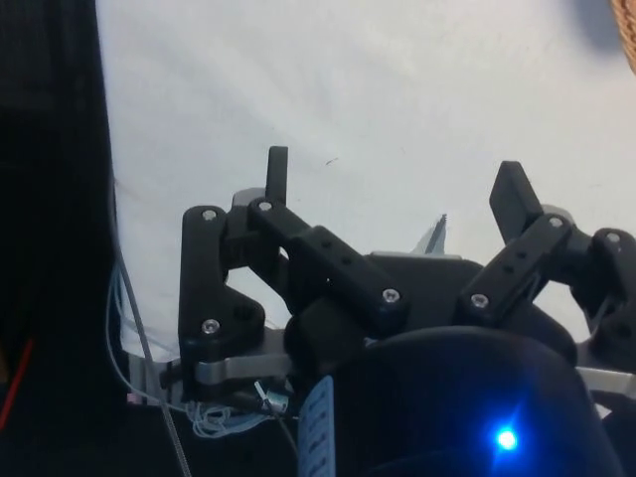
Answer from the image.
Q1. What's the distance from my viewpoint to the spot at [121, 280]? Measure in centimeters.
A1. The estimated depth of the spot at [121, 280] from the camera is 79.6 centimeters.

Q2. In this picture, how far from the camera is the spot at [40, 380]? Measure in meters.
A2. Relative to the camera, the spot at [40, 380] sits at a depth of 1.038 meters.

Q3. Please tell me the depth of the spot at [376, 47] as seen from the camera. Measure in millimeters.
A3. The spot at [376, 47] appears at a camera distance of 561 millimeters.

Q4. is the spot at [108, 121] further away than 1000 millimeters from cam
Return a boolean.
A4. False

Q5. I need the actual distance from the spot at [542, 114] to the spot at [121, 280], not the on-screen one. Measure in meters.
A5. The 3D distance between the spot at [542, 114] and the spot at [121, 280] comes to 0.547 meters.

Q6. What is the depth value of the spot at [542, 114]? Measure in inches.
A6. Looking through the camera, the spot at [542, 114] is about 24.2 inches away.

